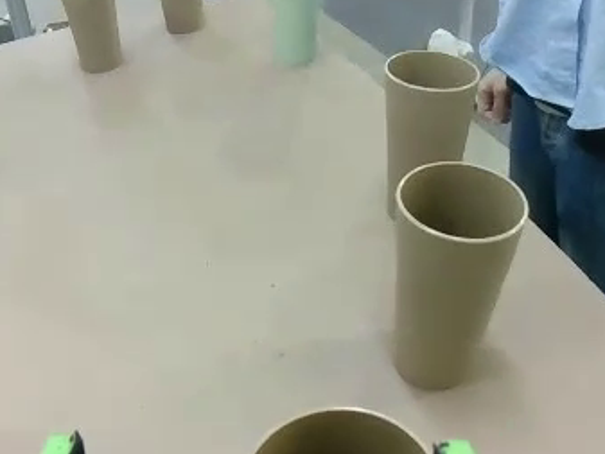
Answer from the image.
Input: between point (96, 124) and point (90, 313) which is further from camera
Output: Point (96, 124).
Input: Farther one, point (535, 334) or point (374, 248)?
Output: Point (374, 248).
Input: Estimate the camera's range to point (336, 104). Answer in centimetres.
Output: 84.6 cm.
